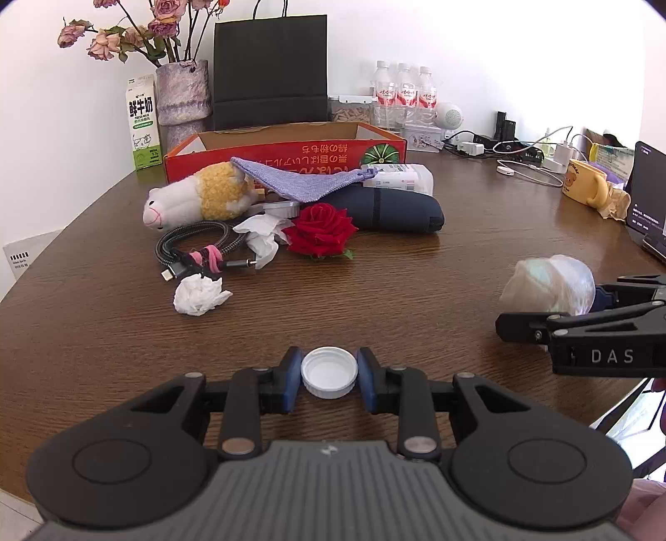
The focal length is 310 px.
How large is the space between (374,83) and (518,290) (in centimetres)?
71.2

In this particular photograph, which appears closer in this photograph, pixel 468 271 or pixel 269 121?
pixel 468 271

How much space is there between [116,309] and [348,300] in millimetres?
186

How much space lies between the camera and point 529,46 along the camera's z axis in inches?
25.33

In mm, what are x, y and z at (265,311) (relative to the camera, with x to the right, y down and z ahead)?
(-45, 22, 212)

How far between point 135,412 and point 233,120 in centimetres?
68.8

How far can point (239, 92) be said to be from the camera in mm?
575

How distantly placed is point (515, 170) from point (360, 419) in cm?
71.5

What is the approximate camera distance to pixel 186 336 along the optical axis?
0.617ft

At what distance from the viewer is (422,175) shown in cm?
34.3

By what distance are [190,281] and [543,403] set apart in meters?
0.242

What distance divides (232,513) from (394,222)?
11.17 inches

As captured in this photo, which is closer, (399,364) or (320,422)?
(320,422)

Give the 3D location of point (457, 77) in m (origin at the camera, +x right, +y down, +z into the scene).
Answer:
(0.367, -0.583, 0.708)

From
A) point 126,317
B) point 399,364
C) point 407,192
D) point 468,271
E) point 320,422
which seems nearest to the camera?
point 320,422

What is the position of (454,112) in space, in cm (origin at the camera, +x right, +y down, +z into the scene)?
(33.6, -45.2, 70.9)

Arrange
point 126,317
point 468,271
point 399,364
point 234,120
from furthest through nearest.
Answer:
1. point 234,120
2. point 468,271
3. point 126,317
4. point 399,364

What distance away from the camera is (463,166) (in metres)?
0.585

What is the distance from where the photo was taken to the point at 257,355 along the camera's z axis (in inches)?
7.02

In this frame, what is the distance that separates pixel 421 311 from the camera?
21.2 centimetres

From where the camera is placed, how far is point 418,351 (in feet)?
0.596

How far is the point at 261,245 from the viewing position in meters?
0.260

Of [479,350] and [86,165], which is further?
[86,165]
